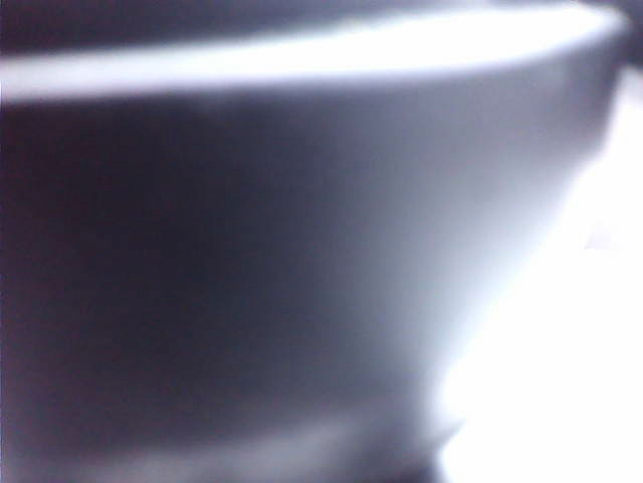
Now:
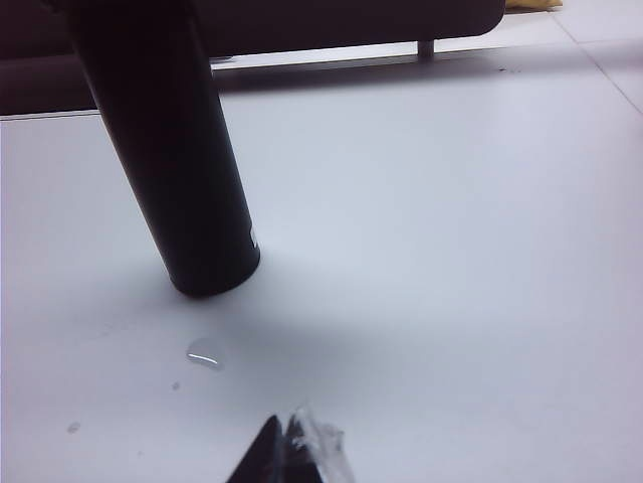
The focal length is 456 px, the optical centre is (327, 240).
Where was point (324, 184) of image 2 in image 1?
out of view
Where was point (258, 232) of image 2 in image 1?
out of view
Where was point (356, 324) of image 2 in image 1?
out of view
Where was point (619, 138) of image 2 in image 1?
out of view
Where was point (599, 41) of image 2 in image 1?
out of view
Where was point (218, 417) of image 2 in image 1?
out of view
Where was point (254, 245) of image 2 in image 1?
out of view
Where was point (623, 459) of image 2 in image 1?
out of view
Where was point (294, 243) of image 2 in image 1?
out of view
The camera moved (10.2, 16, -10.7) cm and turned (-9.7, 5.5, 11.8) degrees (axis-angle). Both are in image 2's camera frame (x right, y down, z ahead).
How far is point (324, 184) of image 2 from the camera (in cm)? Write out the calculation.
Same point in image 1: out of view, so can't triangulate
Depth by eye ≈ 40.4 cm
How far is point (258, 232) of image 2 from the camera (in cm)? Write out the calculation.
Same point in image 1: out of view, so can't triangulate
Depth by eye ≈ 35.8 cm
